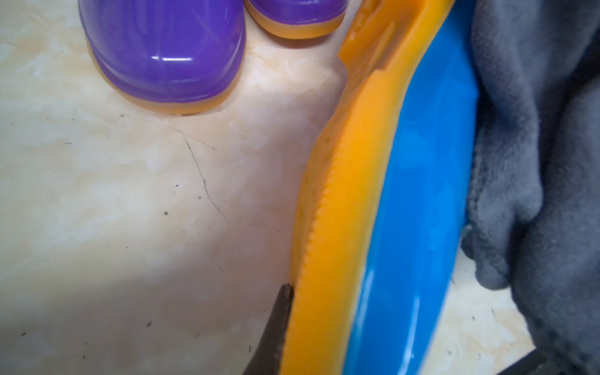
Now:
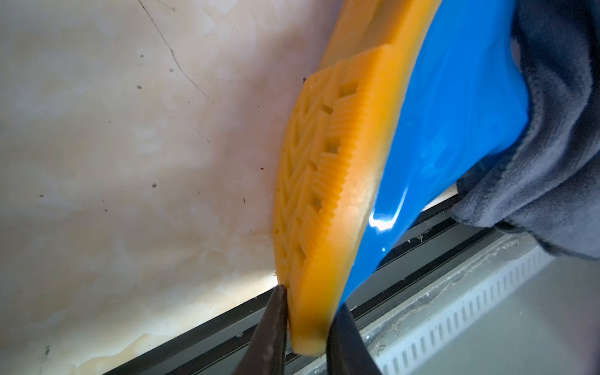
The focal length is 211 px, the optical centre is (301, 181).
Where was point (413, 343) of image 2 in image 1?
out of view
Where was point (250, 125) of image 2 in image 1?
[268, 251]
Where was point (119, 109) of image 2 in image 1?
[141, 234]
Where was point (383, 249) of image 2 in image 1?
moved
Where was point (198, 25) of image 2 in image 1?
[231, 160]
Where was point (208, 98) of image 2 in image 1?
[229, 223]
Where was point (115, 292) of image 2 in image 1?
out of view
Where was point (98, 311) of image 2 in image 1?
out of view
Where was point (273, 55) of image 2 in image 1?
[297, 183]
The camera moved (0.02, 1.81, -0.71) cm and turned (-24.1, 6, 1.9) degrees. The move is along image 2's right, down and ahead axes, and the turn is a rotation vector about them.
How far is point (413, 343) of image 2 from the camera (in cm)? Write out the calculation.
Same point in image 1: out of view, so can't triangulate
Depth by eye: about 18.3 cm
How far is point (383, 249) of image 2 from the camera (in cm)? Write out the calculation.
Same point in image 1: it moved, so can't triangulate
Depth by eye: about 7.4 cm
